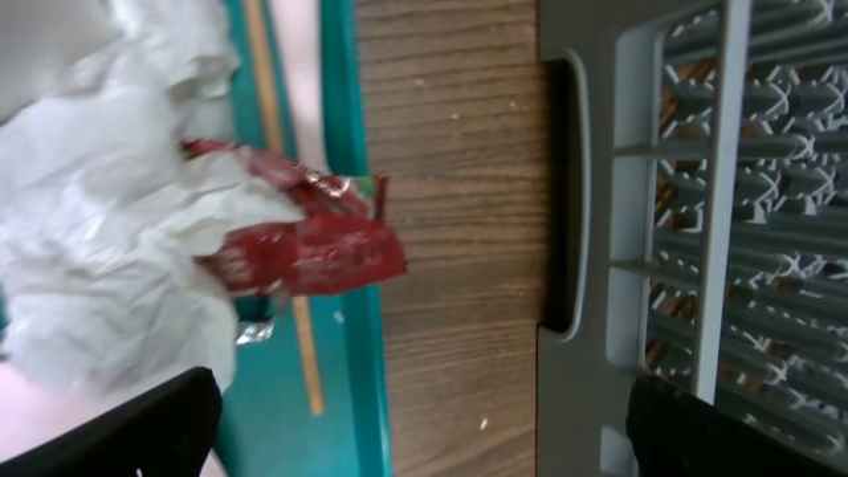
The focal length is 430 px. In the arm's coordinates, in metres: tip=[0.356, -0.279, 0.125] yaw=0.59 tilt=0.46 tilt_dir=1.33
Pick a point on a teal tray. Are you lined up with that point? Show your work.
Teal tray: pixel (278, 441)
Going straight down, the gripper lands at: (350, 291)
Offset right in the image ~ -0.030 m
Offset up in the image ~ -0.088 m
Image right, in the arm's axes = (cos(yaw), sin(yaw)) = (cos(0.59), sin(0.59)) = (0.831, 0.556)
Image up, in the arm's axes = (-sin(yaw), cos(yaw)) = (-0.556, 0.831)
Move = offset right * image right + offset up * image up = -0.030 * (0.831, 0.556) + (-0.088) * (-0.556, 0.831) = (0.024, -0.090) m
New position = tip + move = (0.356, -0.279) + (0.024, -0.090) = (0.380, -0.369) m
Distance to move = sqrt(0.024**2 + (-0.090)**2) = 0.093 m
Lined up (within 0.02 m)? 0.093 >= 0.02, so no
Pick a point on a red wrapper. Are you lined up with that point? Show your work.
Red wrapper: pixel (322, 256)
Going straight down, the gripper lands at: (350, 291)
Offset right in the image ~ -0.010 m
Offset up in the image ~ 0.015 m
Image right, in the arm's axes = (cos(yaw), sin(yaw)) = (cos(0.59), sin(0.59)) = (0.831, 0.556)
Image up, in the arm's axes = (-sin(yaw), cos(yaw)) = (-0.556, 0.831)
Move = offset right * image right + offset up * image up = -0.010 * (0.831, 0.556) + 0.015 * (-0.556, 0.831) = (-0.017, 0.007) m
New position = tip + move = (0.356, -0.279) + (-0.017, 0.007) = (0.339, -0.272) m
Distance to move = sqrt((-0.017)**2 + 0.007**2) = 0.018 m
Lined up (within 0.02 m)? 0.018 < 0.02, so yes
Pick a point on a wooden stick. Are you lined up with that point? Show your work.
Wooden stick: pixel (263, 70)
Going straight down, the gripper lands at: (350, 291)
Offset right in the image ~ -0.029 m
Offset up in the image ~ 0.091 m
Image right, in the arm's axes = (cos(yaw), sin(yaw)) = (cos(0.59), sin(0.59)) = (0.831, 0.556)
Image up, in the arm's axes = (-sin(yaw), cos(yaw)) = (-0.556, 0.831)
Move = offset right * image right + offset up * image up = -0.029 * (0.831, 0.556) + 0.091 * (-0.556, 0.831) = (-0.075, 0.059) m
New position = tip + move = (0.356, -0.279) + (-0.075, 0.059) = (0.281, -0.220) m
Distance to move = sqrt((-0.075)**2 + 0.059**2) = 0.095 m
Lined up (within 0.02 m)? 0.095 >= 0.02, so no
